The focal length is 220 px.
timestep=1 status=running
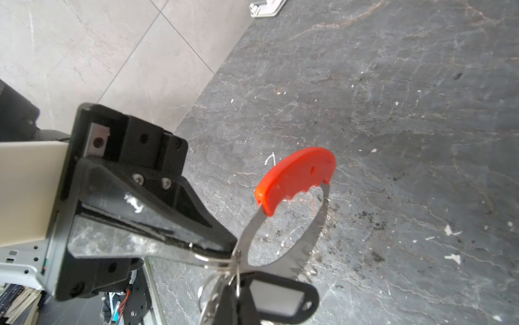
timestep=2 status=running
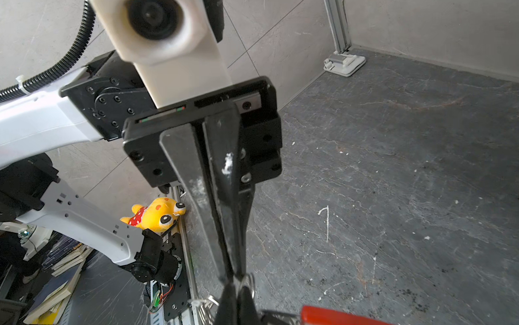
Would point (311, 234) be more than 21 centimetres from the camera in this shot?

Yes

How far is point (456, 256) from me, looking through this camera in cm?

32.6 centimetres

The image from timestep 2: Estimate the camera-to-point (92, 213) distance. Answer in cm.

37.4 centimetres

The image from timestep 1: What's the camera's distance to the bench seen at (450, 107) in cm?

28.3 centimetres

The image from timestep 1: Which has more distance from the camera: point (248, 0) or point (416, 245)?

Point (248, 0)

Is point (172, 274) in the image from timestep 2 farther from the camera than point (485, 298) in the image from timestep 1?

Yes

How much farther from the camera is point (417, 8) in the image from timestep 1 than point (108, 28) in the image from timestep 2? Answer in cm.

29.0 centimetres

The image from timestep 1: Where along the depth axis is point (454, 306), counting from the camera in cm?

21.3 centimetres

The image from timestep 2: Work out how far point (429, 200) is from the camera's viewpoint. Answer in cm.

38.0 centimetres

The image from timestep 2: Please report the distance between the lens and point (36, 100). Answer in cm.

17.9 centimetres

